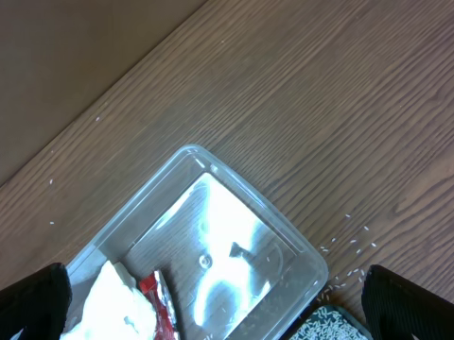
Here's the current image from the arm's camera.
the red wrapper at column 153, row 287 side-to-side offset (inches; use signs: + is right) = -2.8
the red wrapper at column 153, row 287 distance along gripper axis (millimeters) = 193
